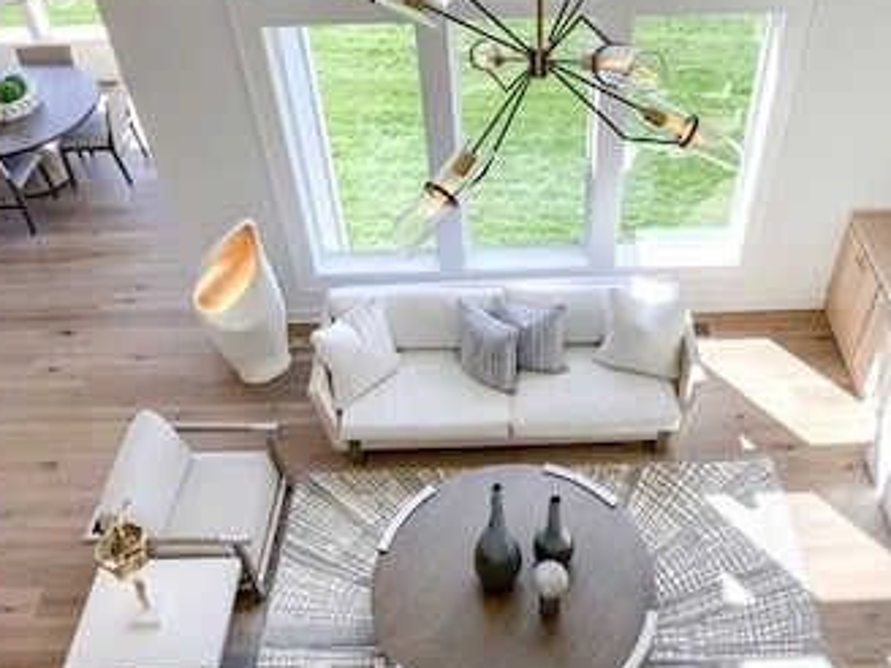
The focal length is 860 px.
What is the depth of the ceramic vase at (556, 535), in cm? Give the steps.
Edge pixels: (557, 494), (547, 561)
Actual size ≈ 30.0 cm
Size in pixels = √((557 - 547)² + (561 - 494)²) = 68 px
Depth = focal length · actual size / size in pixels = 860 · 30.0 / 68 = 379.4 cm
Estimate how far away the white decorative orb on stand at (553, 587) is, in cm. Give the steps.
Edge pixels: (543, 560), (555, 620)
Actual size ≈ 25.8 cm
Size in pixels = √((555 - 543)² + (620 - 560)²) = 61 px
Depth = focal length · actual size / size in pixels = 860 · 25.8 / 61 = 363.7 cm
